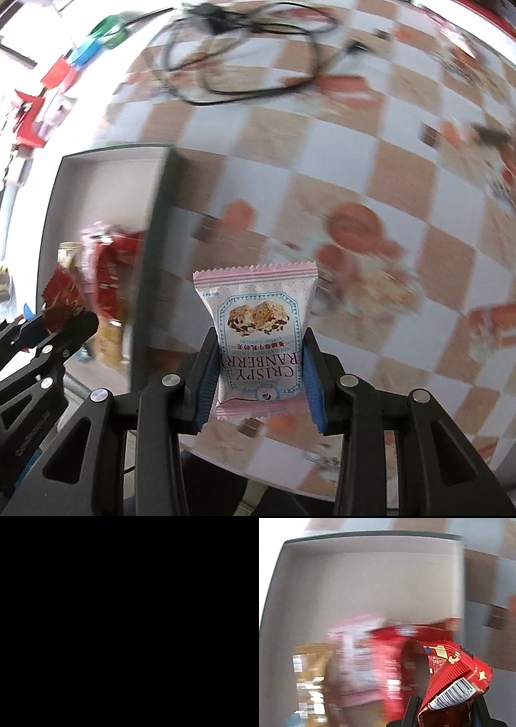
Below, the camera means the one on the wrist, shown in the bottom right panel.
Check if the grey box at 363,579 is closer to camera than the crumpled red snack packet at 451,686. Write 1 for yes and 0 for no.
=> 0
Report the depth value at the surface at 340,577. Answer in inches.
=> It's 9.7 inches away.
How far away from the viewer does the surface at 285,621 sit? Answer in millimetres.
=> Looks like 245 millimetres.
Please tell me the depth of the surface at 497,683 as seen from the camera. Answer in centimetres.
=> Close to 19.2 centimetres.
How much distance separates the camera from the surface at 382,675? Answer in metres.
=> 0.180 metres or so.
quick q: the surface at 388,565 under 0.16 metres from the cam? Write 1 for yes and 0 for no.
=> 0
